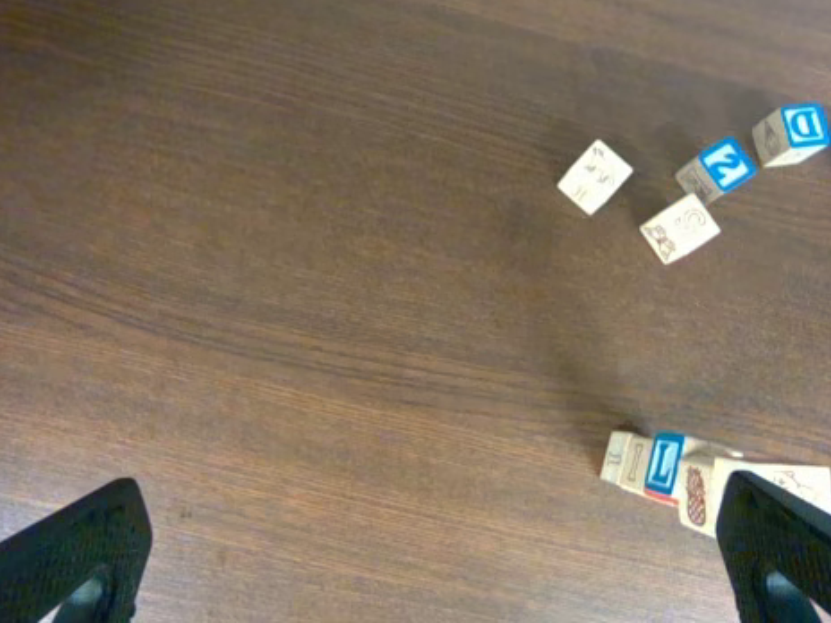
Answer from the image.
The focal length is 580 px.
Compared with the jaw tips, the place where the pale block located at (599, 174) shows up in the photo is higher.
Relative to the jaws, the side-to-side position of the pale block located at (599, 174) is 10 centimetres right.
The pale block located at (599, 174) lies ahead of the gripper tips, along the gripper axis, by 29 centimetres.
